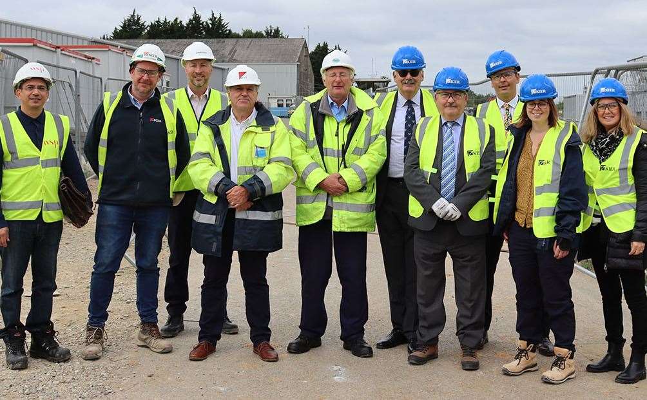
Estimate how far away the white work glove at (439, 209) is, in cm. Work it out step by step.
Opposite edges: (448, 201), (435, 214)
Physical span ≈ 13.5 cm
Span in the image = √((448 - 435)² + (214 - 201)²) = 18 px
Focal length ≈ 710 px
Distance from the camera = focal length · physical span / span in the image = 710 · 13.5 / 18 = 532.5 cm
